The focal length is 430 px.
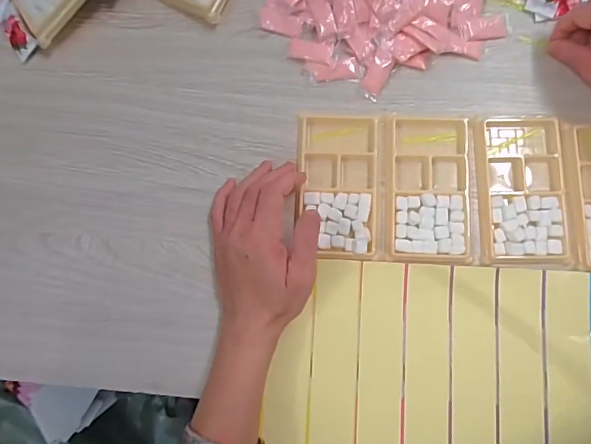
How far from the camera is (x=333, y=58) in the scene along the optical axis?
0.402 m

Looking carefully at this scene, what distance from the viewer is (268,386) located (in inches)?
15.12

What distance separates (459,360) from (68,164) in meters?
0.404

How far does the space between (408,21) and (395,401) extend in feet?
1.129

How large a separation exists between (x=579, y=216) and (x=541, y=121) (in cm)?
9.3

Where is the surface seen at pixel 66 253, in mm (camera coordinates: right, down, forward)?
(-208, 27, 416)

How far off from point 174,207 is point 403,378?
0.838ft

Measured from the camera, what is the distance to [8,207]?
1.402 feet

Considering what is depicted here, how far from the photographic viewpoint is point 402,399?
14.99 inches

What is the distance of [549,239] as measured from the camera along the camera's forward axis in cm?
36.8

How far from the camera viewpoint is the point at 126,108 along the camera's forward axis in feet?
1.415

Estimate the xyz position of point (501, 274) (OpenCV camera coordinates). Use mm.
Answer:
(183, 46, 374)

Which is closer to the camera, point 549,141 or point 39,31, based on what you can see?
point 549,141

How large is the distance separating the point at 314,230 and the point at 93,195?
0.733 ft

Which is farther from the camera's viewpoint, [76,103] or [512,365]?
[76,103]

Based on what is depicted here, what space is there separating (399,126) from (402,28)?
0.094 m

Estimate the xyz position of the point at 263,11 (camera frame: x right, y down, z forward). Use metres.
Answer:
(-0.032, -0.209, 0.416)

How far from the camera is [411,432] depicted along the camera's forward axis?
0.378 metres

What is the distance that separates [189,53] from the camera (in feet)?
1.397

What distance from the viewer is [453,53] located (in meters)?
0.395
